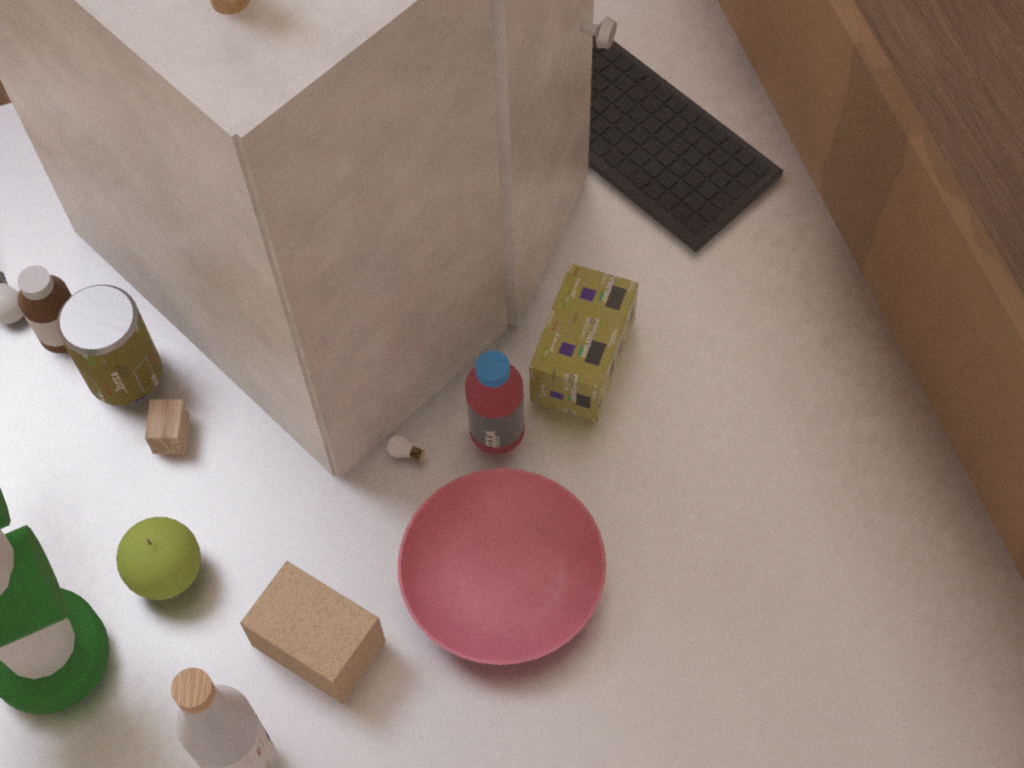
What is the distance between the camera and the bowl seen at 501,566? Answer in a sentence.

That's 4.7 feet.

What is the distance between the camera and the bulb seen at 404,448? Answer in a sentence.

That's 4.9 feet.

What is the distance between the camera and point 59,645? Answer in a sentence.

That's 4.5 feet.

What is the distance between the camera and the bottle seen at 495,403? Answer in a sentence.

That's 4.7 feet.

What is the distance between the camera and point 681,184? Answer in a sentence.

That's 5.3 feet.

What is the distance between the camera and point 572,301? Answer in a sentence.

That's 4.9 feet.

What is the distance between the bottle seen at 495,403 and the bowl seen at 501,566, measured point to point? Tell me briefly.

Somewhere around 0.5 feet.

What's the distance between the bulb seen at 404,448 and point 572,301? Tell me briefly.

Just about 0.7 feet.

